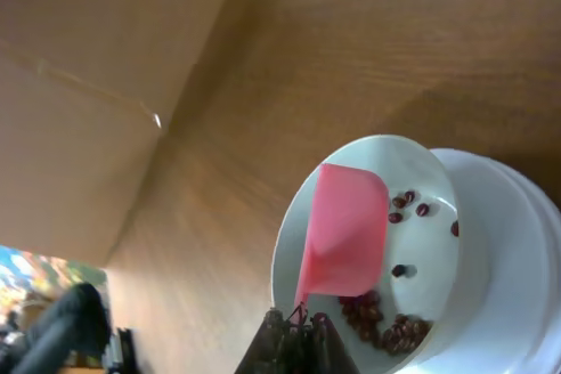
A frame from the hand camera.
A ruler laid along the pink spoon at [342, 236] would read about 4 centimeters.
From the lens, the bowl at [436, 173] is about 16 centimeters away.
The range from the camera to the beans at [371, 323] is 21 centimeters.
